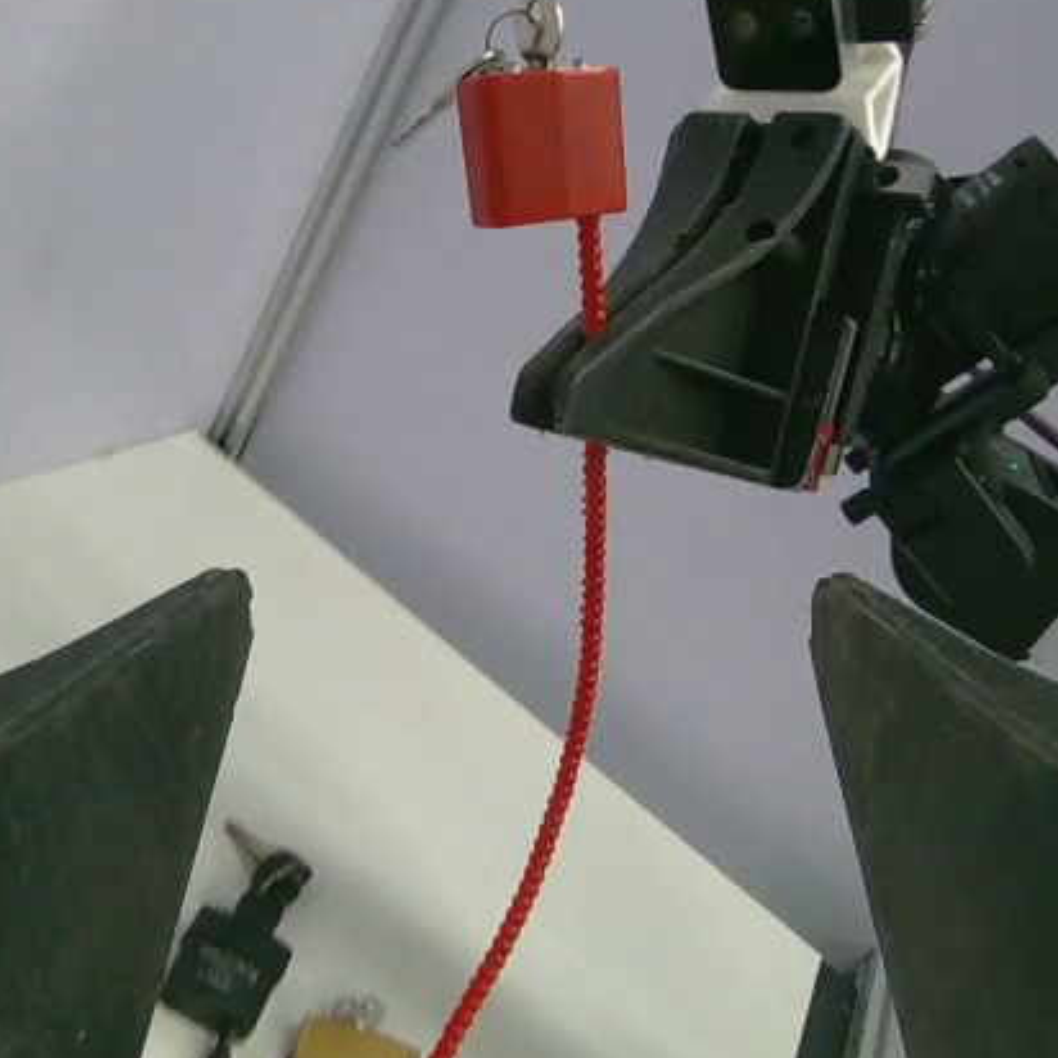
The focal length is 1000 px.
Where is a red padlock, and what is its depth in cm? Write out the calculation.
Position in the image: (540, 132)
Endpoints: (466, 154), (621, 136)
Apparent size = √((621 - 466)² + (154 - 136)²) = 156 px
Actual size ≈ 3.3 cm
Depth = focal length · actual size / apparent size = 1000 · 3.3 / 156 = 21.2 cm
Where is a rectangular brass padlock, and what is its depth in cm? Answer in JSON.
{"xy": [324, 1033], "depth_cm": 51.7}
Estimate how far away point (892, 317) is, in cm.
31.9
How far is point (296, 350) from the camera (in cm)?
92.5
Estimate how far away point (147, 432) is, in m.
0.86
